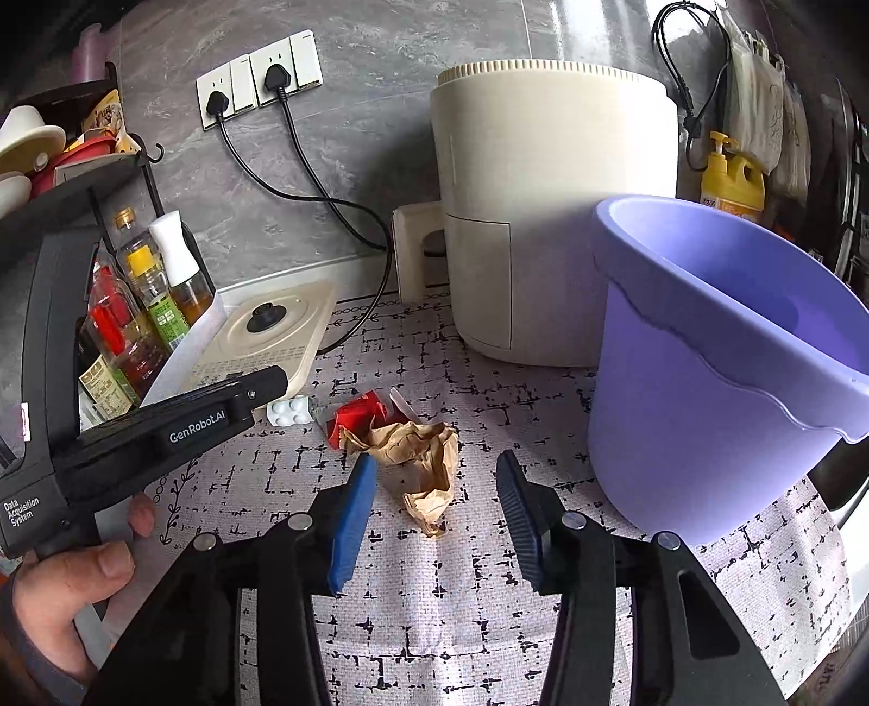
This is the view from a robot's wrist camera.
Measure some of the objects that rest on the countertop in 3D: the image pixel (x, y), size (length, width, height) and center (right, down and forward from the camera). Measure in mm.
crumpled brown paper: [432, 450]; [88, 56, 37]; [-12, 74, 213] mm

